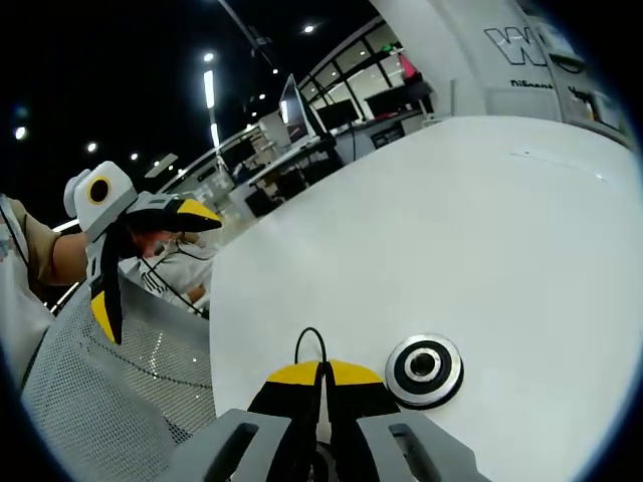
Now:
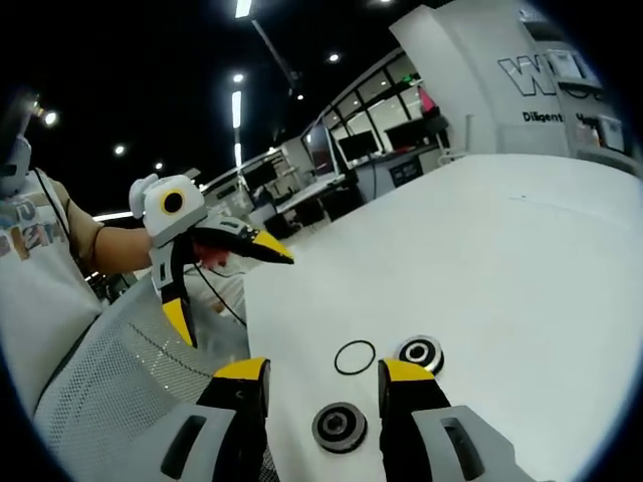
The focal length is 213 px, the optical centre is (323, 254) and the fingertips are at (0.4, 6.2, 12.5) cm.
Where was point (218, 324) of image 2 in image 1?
[170, 317]
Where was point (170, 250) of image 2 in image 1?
[102, 242]
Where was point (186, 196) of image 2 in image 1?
[111, 181]
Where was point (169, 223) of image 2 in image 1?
[98, 213]
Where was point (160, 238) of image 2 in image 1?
[93, 231]
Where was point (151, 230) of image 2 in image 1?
[83, 225]
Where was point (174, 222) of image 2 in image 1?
[103, 211]
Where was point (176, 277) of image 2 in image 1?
[108, 270]
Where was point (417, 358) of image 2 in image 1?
[424, 375]
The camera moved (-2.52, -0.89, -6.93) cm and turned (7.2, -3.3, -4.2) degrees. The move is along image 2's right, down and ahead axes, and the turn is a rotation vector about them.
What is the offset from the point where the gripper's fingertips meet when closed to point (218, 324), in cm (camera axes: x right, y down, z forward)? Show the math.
In image 1: (170, 317)
Lens distortion: too large to triangulate
Estimated depth: about 30.8 cm
Right of the camera: about -17.4 cm
Down from the camera: about 11.6 cm
Offset = (right, down, depth) - fingertips = (-17.4, 11.6, 30.8) - (0.4, 6.2, 12.5) = (-17.8, 5.4, 18.3) cm
Between the fingers? no
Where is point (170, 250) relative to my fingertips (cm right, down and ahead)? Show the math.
In image 1: (102, 242)
Lens distortion: too large to triangulate
Estimated depth: about 18.7 cm
Right of the camera: about -16.6 cm
Down from the camera: about -0.5 cm
Offset = (right, down, depth) - fingertips = (-16.6, -0.5, 18.7) - (0.4, 6.2, 12.5) = (-17.0, -6.7, 6.2) cm
Between the fingers? no
